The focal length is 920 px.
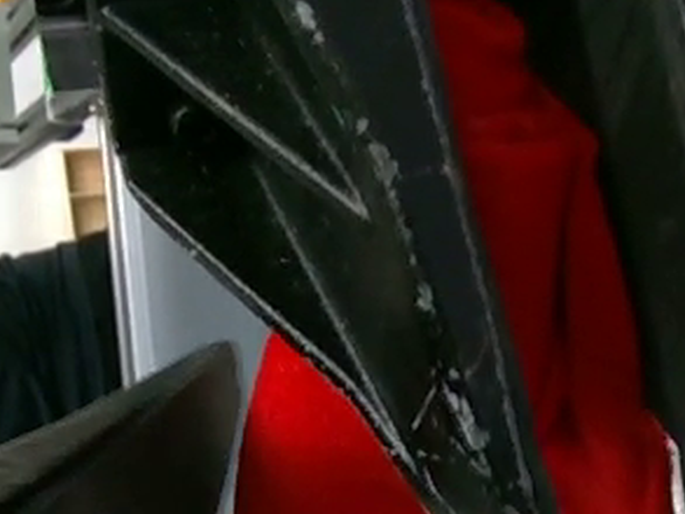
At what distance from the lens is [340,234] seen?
97 mm

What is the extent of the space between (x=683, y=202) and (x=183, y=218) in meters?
0.062

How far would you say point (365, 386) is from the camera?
0.098 meters

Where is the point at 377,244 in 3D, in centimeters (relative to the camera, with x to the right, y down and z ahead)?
(0.3, -0.1, 8.7)

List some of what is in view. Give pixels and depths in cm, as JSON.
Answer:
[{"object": "red sock", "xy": [538, 260], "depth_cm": 9.5}]

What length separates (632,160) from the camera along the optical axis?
92mm

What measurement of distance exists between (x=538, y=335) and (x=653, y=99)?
0.028m

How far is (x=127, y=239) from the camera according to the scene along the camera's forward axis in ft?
2.679

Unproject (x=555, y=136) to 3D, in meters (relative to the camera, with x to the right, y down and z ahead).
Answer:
(0.022, -0.013, 0.095)

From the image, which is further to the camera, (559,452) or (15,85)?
(15,85)

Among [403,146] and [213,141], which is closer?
[403,146]

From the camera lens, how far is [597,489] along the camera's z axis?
10.8cm

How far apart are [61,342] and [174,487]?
1.122m

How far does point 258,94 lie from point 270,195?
19mm

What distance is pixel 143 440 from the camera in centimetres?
11.5

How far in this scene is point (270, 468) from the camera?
12.6 centimetres

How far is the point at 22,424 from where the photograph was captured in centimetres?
115.2

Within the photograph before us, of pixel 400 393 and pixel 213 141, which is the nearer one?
pixel 400 393
